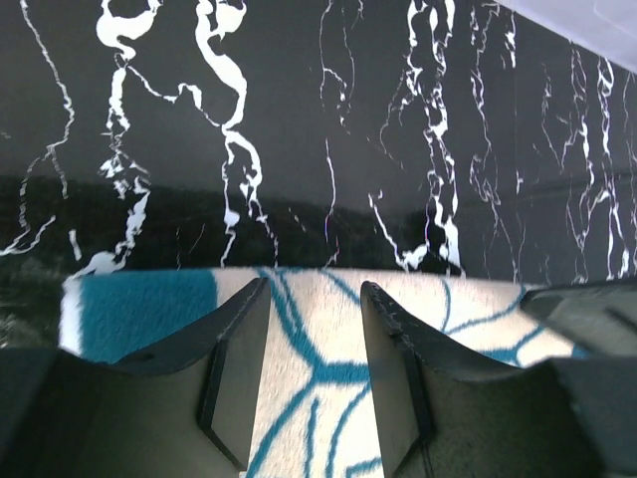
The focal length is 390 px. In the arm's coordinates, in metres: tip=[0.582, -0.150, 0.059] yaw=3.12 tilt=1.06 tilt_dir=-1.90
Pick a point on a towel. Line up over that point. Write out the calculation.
Towel: at (318, 340)
Where the gripper would land: (286, 291)
Error right in the image ≈ 0.018 m
Error up in the image ≈ -0.023 m
Image right, in the arm's axes = (cos(yaw), sin(yaw)) = (cos(3.12), sin(3.12)) = (-1.000, 0.022)
Image up, in the arm's axes = (-sin(yaw), cos(yaw)) = (-0.022, -1.000)
Move = error right × image right + error up × image up = 0.018 × (-1.000, 0.022) + (-0.023) × (-0.022, -1.000) = (-0.017, 0.023) m
Goal = tip + move = (0.582, -0.150) + (-0.017, 0.023) = (0.565, -0.127) m
Distance to move = √((-0.017)² + 0.023²) = 0.029 m
Lined up before moving (within 0.02 m)? 0.029 ≥ 0.02, so no
